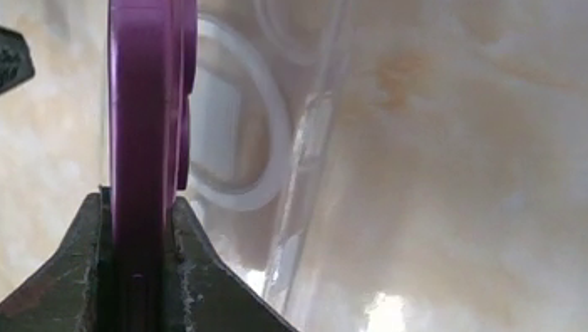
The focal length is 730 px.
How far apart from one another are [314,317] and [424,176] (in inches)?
2.40

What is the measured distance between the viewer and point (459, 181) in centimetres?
15.7

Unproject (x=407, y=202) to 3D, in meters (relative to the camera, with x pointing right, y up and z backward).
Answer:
(0.024, -0.008, -0.168)

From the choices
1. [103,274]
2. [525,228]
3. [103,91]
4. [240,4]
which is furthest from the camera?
[103,91]

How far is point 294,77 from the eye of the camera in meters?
0.176

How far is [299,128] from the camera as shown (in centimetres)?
18.1

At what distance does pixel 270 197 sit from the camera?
7.76 inches

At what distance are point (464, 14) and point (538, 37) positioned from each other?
0.014m

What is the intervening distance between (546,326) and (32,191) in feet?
0.708

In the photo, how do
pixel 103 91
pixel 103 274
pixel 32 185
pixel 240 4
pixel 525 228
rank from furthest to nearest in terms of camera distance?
pixel 32 185, pixel 103 91, pixel 240 4, pixel 525 228, pixel 103 274

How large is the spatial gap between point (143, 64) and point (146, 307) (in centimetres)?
3.7

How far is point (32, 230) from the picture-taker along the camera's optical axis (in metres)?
0.313

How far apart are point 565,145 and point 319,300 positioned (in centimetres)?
8.3

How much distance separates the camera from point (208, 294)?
94mm

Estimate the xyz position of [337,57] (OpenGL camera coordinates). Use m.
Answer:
(0.009, 0.024, -0.165)

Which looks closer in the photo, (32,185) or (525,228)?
(525,228)

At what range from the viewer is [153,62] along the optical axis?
87 millimetres

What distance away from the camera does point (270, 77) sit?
0.181 metres

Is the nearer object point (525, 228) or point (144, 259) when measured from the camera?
point (144, 259)

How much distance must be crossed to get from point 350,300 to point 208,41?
0.250ft

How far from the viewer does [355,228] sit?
0.594 feet

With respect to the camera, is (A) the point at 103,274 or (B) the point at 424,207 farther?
(B) the point at 424,207

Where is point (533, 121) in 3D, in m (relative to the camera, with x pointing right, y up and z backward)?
(0.043, 0.008, -0.141)
